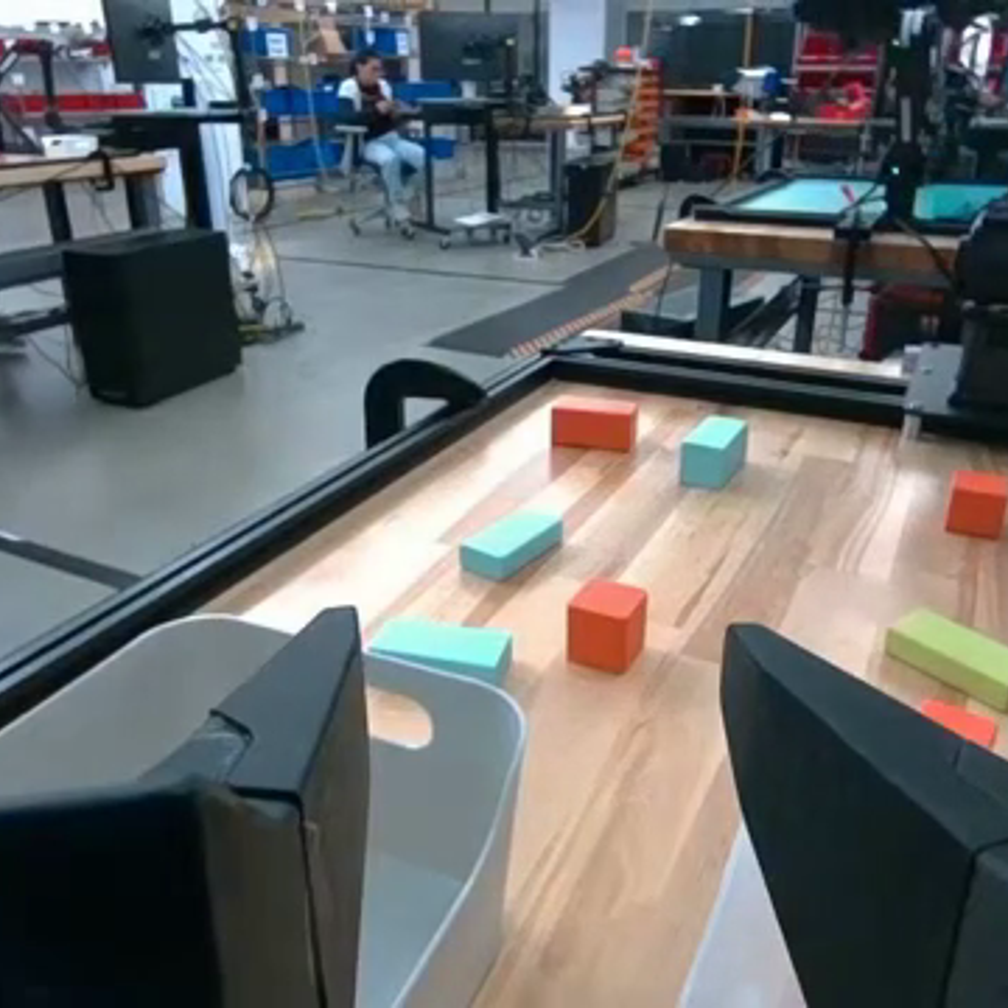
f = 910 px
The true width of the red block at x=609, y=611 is 3 centimeters.
